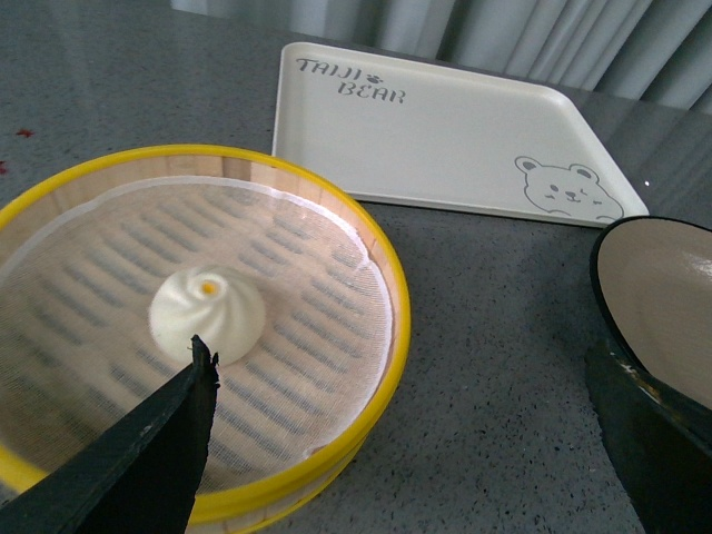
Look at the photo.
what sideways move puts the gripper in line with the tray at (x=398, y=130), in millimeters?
Right 40 mm
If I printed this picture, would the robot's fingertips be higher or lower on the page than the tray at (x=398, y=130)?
Lower
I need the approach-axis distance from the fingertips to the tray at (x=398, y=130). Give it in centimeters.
~42.5 cm
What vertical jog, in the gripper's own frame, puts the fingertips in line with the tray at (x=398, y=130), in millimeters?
Down 39 mm
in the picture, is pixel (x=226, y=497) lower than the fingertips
Yes
